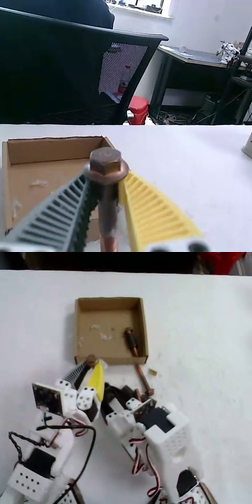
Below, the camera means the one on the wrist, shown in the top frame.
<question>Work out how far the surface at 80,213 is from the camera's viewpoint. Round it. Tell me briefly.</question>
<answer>Looks like 9cm.</answer>
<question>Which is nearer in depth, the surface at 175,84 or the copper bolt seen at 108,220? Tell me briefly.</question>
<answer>The copper bolt seen at 108,220 is closer to the camera.</answer>
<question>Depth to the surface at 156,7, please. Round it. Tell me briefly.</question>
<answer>It's about 225cm away.</answer>
